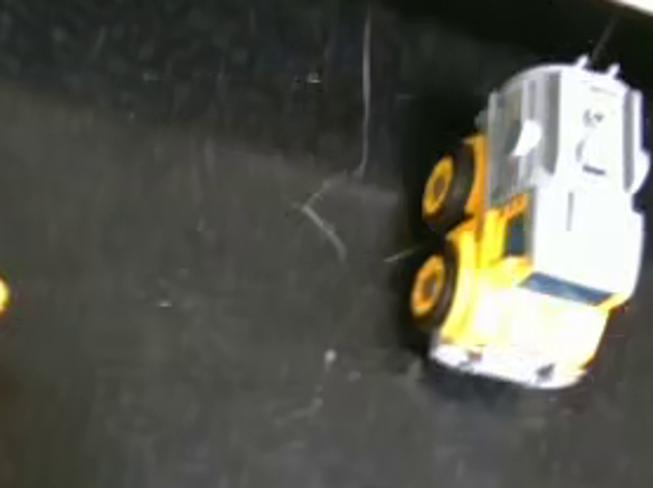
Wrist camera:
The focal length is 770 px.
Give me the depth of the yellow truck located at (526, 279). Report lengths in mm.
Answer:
247
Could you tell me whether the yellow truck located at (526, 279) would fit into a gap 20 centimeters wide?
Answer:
yes
